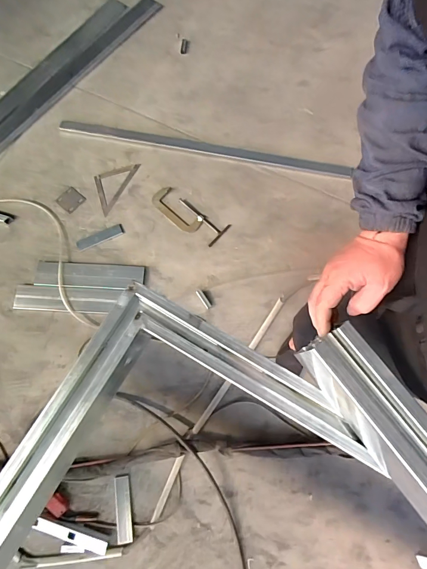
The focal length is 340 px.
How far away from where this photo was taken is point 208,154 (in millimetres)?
1529

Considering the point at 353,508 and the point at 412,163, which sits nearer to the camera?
the point at 412,163

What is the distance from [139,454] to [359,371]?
1016mm

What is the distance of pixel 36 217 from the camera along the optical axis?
1472 mm

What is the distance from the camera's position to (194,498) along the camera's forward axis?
1173mm

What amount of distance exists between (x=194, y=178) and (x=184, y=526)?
133.6 centimetres

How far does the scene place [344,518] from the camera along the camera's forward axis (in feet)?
3.752

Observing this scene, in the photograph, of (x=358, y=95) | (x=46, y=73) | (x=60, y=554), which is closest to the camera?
(x=60, y=554)

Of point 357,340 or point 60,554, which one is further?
point 60,554

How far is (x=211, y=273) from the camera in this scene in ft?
4.546

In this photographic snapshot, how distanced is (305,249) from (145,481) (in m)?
1.052

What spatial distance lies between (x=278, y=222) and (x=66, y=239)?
90.6 centimetres

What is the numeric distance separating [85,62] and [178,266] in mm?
1311

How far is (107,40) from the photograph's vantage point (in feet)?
6.053

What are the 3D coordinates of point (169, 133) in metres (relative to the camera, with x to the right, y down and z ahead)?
(-0.205, -0.696, 1.567)

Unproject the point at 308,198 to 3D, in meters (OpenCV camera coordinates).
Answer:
(0.407, -0.369, 1.462)

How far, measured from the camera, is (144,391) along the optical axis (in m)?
1.260

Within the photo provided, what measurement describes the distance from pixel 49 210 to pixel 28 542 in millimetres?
1230

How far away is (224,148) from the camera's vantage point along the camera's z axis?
5.000 feet

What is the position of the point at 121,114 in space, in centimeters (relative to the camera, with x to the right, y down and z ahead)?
(-44.2, -81.7, 162.7)

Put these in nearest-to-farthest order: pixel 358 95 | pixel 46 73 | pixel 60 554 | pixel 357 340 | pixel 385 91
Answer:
pixel 385 91, pixel 357 340, pixel 60 554, pixel 358 95, pixel 46 73

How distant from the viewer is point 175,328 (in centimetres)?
55.0

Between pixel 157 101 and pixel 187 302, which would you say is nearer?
pixel 187 302
